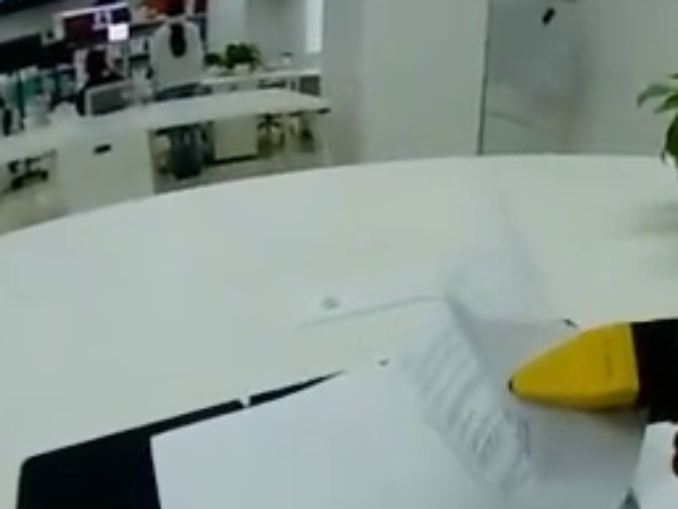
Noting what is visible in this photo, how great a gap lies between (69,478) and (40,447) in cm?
5.4

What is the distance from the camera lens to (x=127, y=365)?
0.469 m

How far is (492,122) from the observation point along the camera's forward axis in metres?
3.804

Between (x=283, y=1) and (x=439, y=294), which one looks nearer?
(x=439, y=294)

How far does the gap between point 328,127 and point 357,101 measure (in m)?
0.394

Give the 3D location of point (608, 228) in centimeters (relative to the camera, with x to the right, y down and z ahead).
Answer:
(39.9, -5.2, 77.0)

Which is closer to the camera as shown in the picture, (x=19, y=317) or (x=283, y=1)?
(x=19, y=317)

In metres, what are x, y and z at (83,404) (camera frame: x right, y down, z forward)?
(-0.218, 0.111, 0.417)

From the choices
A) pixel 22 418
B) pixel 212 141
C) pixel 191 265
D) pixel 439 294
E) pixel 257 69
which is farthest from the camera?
pixel 257 69

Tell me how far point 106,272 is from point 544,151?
3.241 meters

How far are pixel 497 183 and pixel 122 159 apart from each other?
1.701m

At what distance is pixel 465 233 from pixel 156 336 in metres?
0.424

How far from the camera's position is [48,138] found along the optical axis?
232.8 cm

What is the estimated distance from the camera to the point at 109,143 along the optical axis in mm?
2150

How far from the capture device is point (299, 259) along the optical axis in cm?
66.5

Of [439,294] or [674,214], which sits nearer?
[439,294]

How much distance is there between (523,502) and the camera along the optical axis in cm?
27.9

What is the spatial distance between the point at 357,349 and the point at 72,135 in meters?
2.221

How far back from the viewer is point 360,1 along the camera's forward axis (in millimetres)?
2680

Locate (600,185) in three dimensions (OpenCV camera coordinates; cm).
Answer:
(50.3, -15.2, 101.0)

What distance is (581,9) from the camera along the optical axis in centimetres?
292.5

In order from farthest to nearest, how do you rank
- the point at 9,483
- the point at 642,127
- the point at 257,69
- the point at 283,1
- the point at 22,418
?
the point at 283,1 > the point at 257,69 > the point at 642,127 > the point at 22,418 > the point at 9,483

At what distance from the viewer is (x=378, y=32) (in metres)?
2.721
